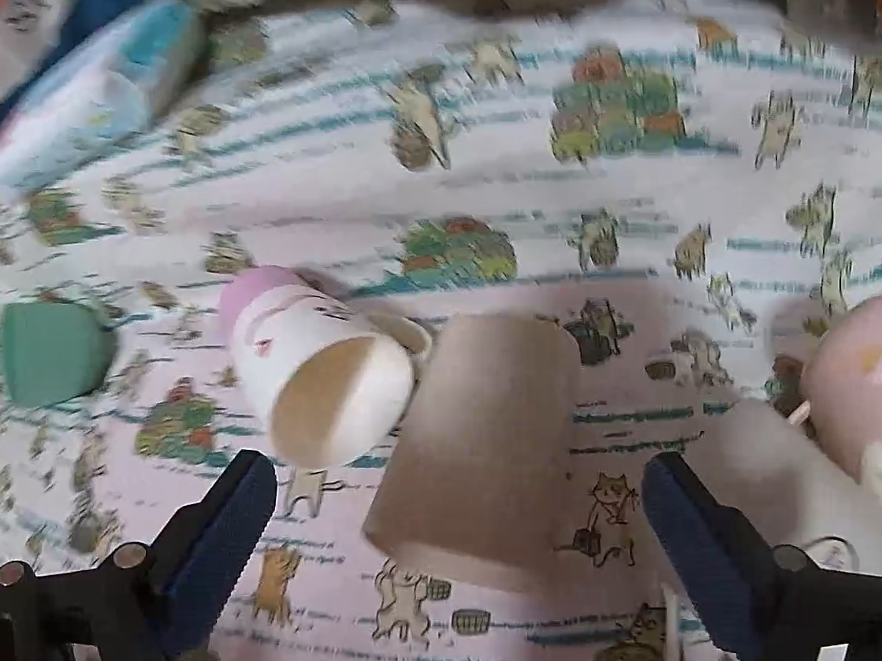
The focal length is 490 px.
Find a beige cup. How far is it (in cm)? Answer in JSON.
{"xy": [474, 476], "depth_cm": 15.7}
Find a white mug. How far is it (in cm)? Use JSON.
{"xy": [325, 380], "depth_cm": 26.0}
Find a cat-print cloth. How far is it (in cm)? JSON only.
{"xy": [666, 173], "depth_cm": 24.3}
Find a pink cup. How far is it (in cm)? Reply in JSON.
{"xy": [859, 394], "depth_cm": 14.8}
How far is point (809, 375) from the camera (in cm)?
18.3
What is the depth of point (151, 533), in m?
0.23
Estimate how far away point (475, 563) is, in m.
0.14
